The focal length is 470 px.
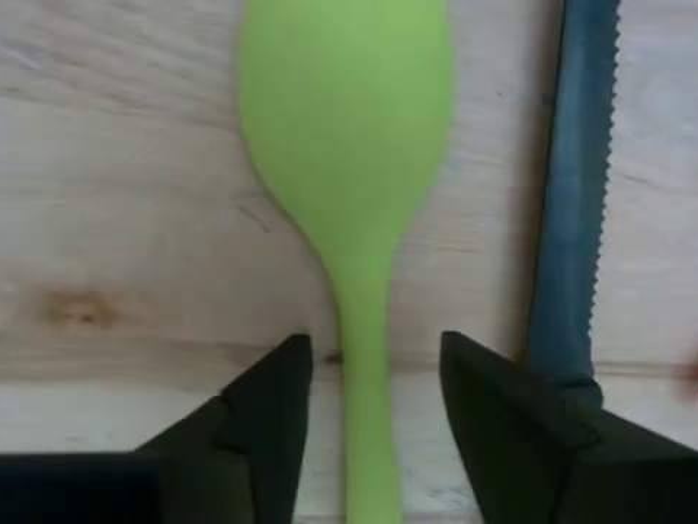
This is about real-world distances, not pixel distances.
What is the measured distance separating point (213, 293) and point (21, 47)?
0.057 meters

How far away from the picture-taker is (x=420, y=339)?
11.2 centimetres

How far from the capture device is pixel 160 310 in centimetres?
9.8

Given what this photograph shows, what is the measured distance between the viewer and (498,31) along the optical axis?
0.096m

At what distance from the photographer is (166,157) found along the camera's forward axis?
90 millimetres

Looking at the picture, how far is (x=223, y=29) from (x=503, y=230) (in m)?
0.072

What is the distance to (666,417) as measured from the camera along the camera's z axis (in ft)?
0.437

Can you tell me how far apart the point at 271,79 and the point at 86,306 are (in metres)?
0.059

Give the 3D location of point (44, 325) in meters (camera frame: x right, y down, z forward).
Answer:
(-0.063, 0.013, 0.094)

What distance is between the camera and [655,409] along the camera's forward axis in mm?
132

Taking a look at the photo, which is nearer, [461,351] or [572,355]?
[461,351]

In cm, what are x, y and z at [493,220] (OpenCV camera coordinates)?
(3.2, -0.9, 10.7)

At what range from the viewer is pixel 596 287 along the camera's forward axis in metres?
0.117

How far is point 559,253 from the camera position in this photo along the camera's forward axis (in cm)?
11.0

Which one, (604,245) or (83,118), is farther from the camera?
(604,245)

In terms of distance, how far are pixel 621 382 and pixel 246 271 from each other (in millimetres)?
102
